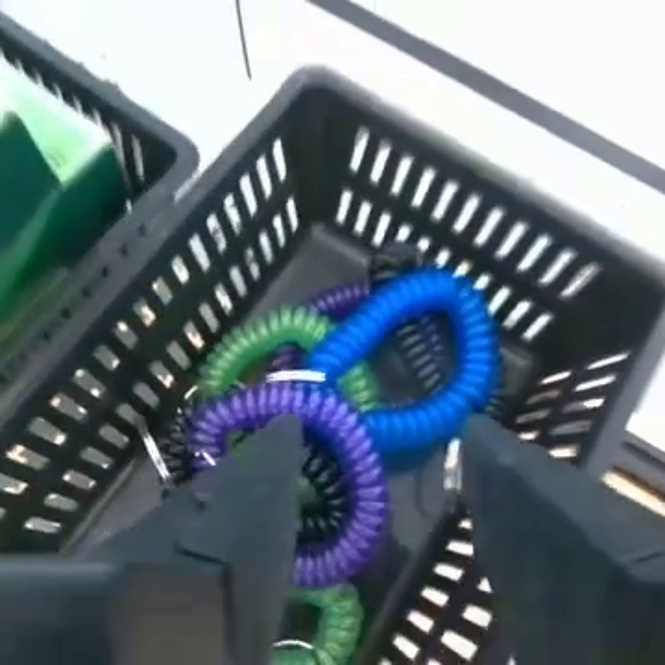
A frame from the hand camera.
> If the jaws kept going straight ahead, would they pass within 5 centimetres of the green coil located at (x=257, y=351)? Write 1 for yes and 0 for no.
1
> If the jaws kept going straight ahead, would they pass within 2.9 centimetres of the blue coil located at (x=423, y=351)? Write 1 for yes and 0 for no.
1
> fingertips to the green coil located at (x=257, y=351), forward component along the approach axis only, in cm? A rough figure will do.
6 centimetres more.
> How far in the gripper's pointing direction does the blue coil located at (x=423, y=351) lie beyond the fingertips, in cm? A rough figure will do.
Approx. 6 centimetres.
